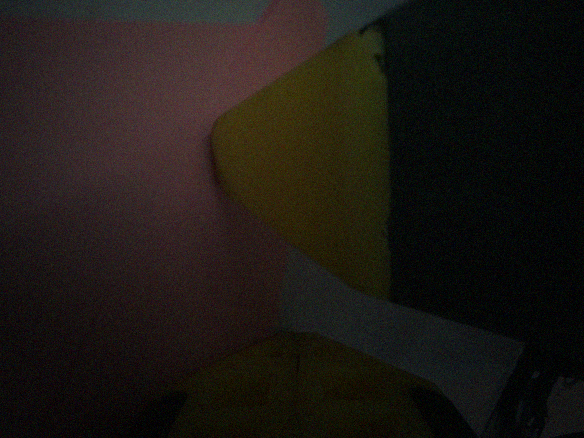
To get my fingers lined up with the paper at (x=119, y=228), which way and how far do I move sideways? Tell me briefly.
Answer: Roughly 0.032 m to the left.
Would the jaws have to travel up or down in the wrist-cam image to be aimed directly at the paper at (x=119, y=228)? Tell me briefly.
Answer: Should be up.
